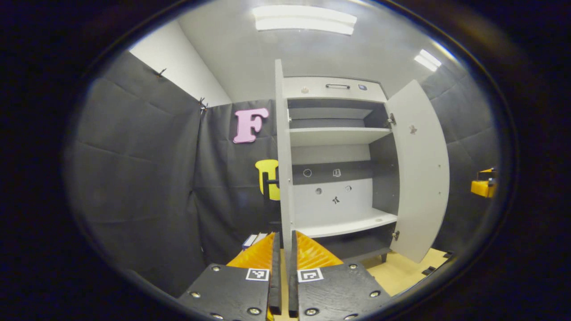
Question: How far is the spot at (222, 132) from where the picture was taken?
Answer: Around 105.5 cm

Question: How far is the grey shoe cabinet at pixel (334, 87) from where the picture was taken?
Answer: Around 53.0 cm

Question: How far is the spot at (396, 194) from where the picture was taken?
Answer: Around 49.4 cm

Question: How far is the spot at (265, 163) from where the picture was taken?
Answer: Around 99.1 cm

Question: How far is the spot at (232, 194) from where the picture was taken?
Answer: Around 97.9 cm

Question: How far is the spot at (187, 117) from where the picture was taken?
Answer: Around 87.6 cm

